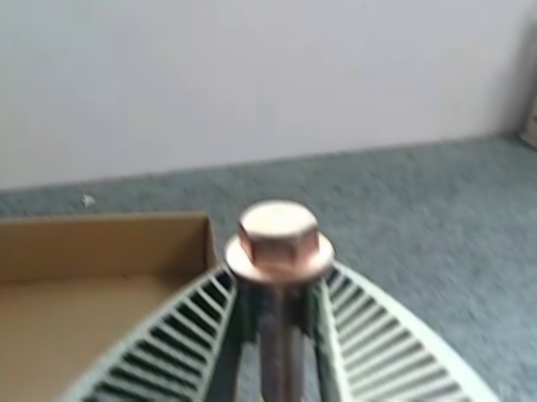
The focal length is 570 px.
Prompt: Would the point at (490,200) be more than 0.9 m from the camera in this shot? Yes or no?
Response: no

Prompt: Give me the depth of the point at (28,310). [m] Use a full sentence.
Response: Seen from the camera, the point at (28,310) lies at a depth of 0.374 m.

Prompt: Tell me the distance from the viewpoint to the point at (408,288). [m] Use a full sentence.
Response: The point at (408,288) appears at a camera distance of 0.422 m.

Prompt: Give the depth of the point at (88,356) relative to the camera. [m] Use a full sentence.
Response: The distance between the lens and the point at (88,356) is 0.348 m.

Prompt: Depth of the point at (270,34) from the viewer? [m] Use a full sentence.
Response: In this image, the depth of the point at (270,34) is roughly 0.500 m.

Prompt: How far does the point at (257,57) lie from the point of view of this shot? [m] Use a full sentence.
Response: The estimated depth of the point at (257,57) from the camera is 0.507 m.

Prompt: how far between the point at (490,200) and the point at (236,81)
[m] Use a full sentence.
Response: Going straight from the point at (490,200) to the point at (236,81) covers 0.267 m.

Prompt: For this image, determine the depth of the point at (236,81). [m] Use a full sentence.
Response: From the lens, the point at (236,81) is about 0.512 m away.

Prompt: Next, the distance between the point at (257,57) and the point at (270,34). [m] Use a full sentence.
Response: Measured point to point, the point at (257,57) and the point at (270,34) are 0.023 m apart.

